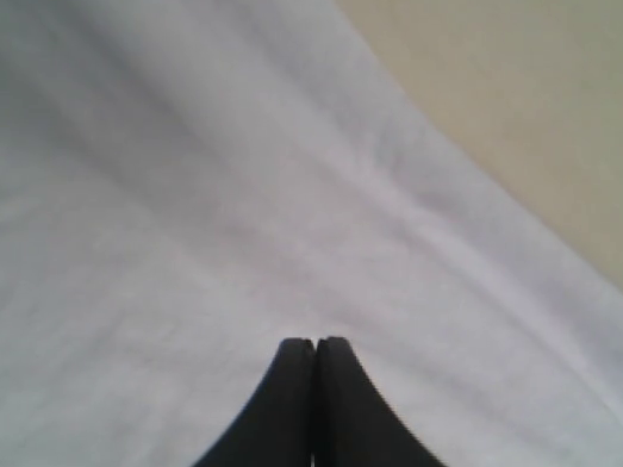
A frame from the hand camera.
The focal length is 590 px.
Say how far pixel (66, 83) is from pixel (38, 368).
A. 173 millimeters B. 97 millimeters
B.
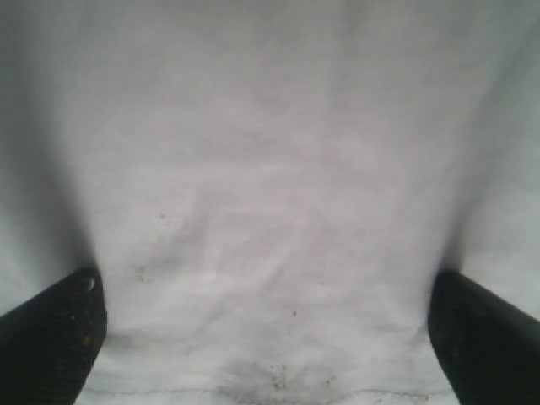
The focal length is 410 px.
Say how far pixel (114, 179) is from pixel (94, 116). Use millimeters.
16 millimeters
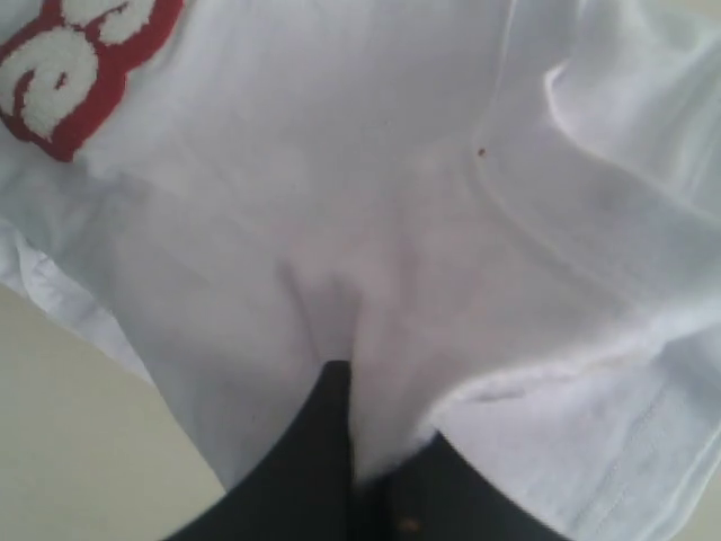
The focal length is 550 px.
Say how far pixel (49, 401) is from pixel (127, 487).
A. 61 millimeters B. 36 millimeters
A.
